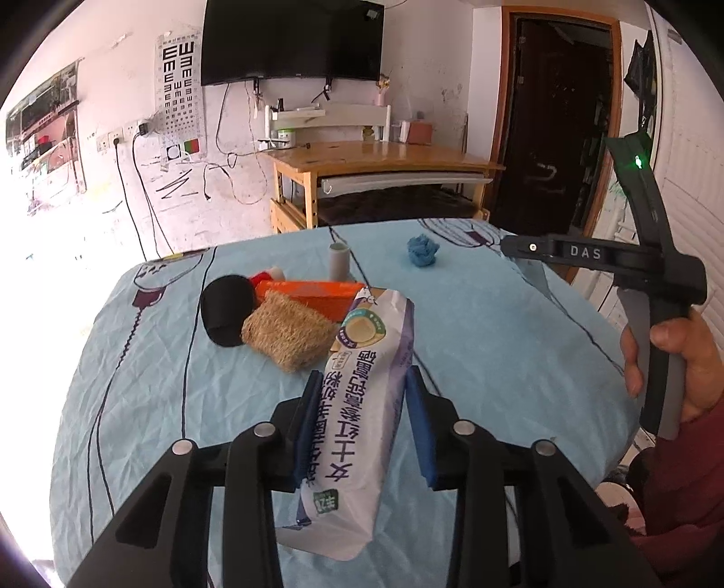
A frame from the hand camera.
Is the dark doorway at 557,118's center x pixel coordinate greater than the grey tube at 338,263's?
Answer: yes
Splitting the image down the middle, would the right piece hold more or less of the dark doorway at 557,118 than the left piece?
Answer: more
